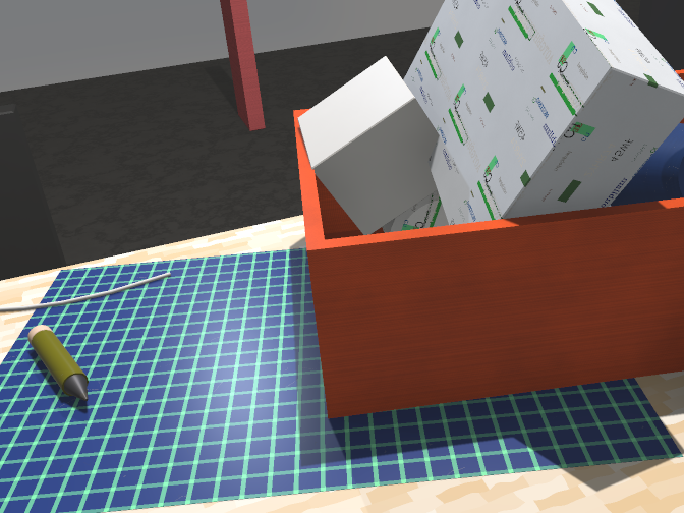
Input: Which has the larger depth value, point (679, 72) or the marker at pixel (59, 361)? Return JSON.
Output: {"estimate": "point (679, 72)"}
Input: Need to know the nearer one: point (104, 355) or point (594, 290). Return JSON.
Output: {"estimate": "point (594, 290)"}
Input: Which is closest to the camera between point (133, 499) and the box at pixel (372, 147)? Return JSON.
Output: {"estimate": "point (133, 499)"}
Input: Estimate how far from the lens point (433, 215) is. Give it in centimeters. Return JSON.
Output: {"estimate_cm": 52.6}
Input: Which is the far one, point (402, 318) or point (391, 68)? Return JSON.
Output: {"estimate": "point (391, 68)"}
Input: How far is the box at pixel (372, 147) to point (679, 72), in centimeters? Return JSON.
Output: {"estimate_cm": 32.1}
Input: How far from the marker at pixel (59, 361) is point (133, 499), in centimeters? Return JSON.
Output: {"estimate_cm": 13.7}
